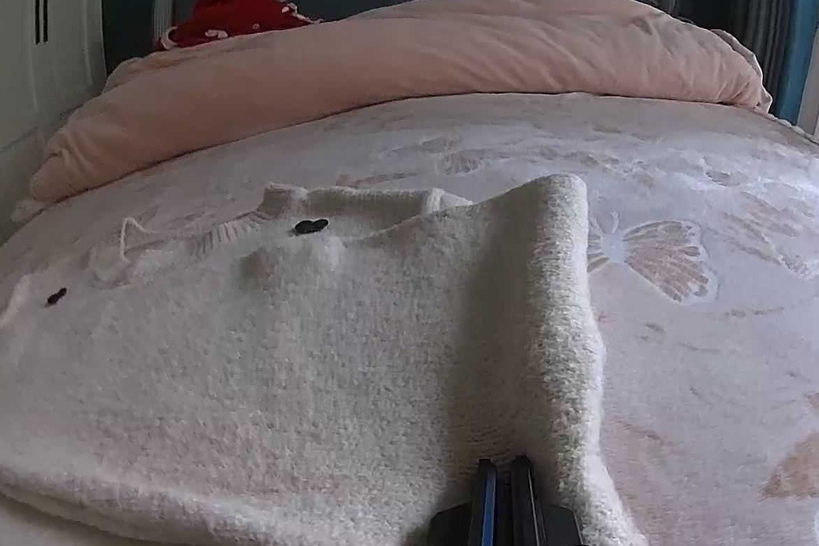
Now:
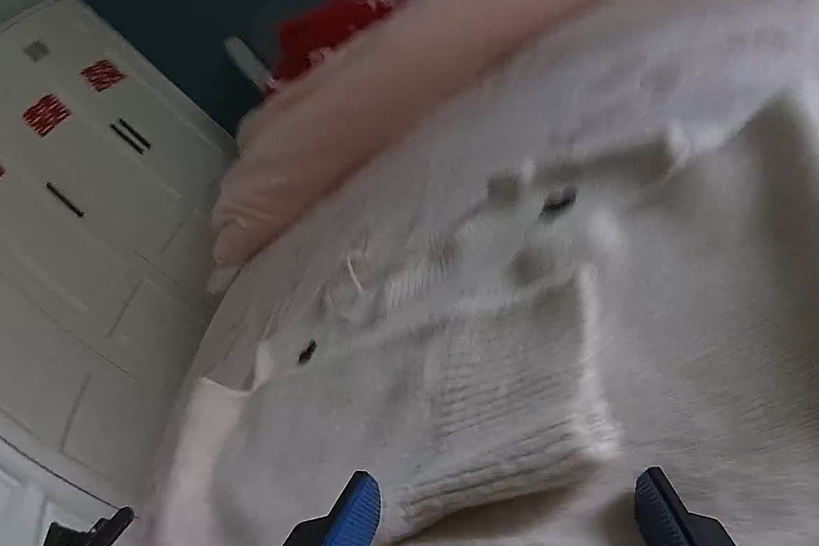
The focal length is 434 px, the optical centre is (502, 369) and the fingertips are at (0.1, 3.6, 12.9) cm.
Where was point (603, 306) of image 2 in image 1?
[293, 311]
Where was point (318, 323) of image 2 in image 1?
[75, 274]
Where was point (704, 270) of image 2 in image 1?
[395, 306]
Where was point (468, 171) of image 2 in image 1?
[260, 187]
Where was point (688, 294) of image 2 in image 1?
[371, 317]
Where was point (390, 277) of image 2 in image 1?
[147, 250]
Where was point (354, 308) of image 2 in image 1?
[109, 269]
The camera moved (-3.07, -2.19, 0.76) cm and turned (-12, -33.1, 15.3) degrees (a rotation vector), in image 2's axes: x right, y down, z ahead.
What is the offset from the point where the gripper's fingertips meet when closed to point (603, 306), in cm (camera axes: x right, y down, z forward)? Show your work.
Same point in image 1: (293, 311)
Lens distortion: too large to triangulate
Estimated depth ≈ 15.6 cm
Right of the camera = (x - centre x) × depth / focal length = (603 - 502) × 15.6 / 434 = 3.6 cm
Down from the camera = (y - centre y) × depth / focal length = (306 - 369) × 15.6 / 434 = -2.3 cm
Offset = (right, down, depth) - fingertips = (3.6, -2.3, 15.6) - (0.1, 3.6, 12.9) = (3.5, -5.9, 2.7) cm
If I closed now, would that point be between the fingertips? no
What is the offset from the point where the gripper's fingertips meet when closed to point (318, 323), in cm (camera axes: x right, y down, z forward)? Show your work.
Same point in image 1: (75, 274)
Lens distortion: too large to triangulate
Estimated depth ≈ 32.2 cm
Right of the camera ≈ -14.7 cm
Down from the camera ≈ -3.6 cm
Offset = (right, down, depth) - fingertips = (-14.7, -3.6, 32.2) - (0.1, 3.6, 12.9) = (-14.8, -7.2, 19.3) cm
If I closed now, would that point be between the fingertips? no
